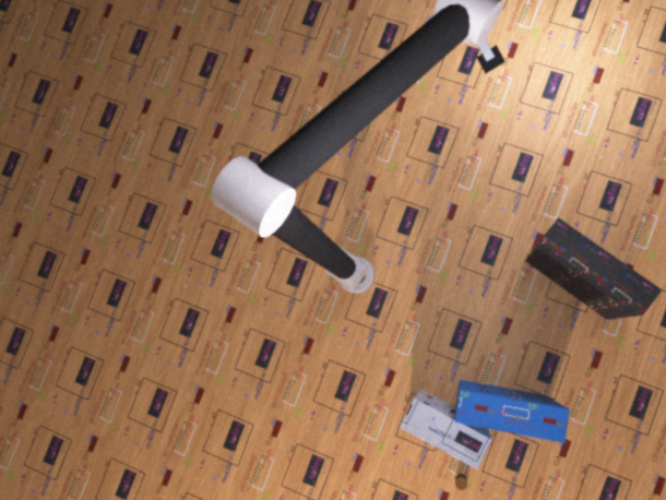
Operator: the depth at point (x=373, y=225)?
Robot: 142 cm
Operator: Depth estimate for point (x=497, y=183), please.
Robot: 138 cm
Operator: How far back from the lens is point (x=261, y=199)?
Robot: 65 cm
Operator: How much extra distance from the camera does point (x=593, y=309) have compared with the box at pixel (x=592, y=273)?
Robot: 23 cm
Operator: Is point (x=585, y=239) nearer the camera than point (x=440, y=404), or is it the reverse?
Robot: point (x=585, y=239)
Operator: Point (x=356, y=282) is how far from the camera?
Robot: 126 cm
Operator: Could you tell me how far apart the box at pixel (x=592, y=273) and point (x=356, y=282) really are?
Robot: 44 cm
